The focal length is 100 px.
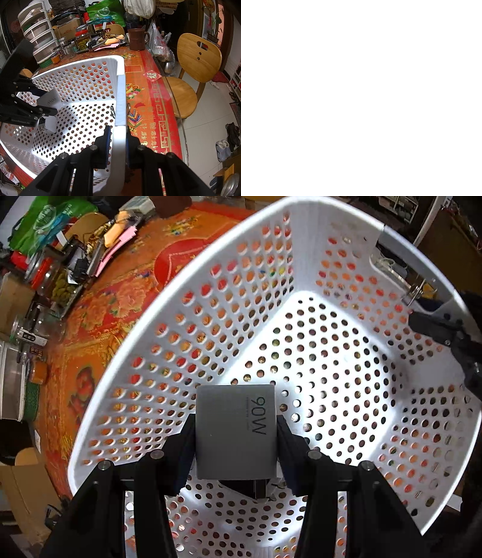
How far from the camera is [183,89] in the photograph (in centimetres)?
72.5

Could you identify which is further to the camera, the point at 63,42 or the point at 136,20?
the point at 136,20

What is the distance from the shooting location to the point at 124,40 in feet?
1.77

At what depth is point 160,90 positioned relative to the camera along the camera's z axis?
27.1 centimetres

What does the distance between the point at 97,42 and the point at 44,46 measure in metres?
0.43

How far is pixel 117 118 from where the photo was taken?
0.09m

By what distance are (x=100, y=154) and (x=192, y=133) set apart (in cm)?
115.3

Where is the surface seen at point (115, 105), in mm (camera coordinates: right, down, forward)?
(-13, 18, 241)

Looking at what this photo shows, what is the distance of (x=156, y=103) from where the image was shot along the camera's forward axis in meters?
0.24

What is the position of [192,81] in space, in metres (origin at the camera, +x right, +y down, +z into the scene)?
(1.168, -0.281, 1.282)

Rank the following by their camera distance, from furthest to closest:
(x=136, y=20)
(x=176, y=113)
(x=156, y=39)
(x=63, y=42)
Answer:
(x=136, y=20) > (x=156, y=39) > (x=63, y=42) > (x=176, y=113)

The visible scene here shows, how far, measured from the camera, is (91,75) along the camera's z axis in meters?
0.20

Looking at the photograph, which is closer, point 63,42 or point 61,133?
point 61,133

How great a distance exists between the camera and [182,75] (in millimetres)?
800

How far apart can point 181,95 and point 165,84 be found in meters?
0.54

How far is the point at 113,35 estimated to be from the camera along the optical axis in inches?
24.30

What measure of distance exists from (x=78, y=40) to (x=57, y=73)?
0.47 meters

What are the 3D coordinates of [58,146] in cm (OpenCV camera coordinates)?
(-14.7, 11.4, 17.9)

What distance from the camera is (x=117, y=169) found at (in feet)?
0.20

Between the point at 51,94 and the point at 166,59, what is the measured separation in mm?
836

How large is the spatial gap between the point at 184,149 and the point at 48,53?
3.091 feet

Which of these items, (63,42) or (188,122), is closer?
(63,42)

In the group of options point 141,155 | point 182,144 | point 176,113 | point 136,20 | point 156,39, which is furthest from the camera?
point 136,20
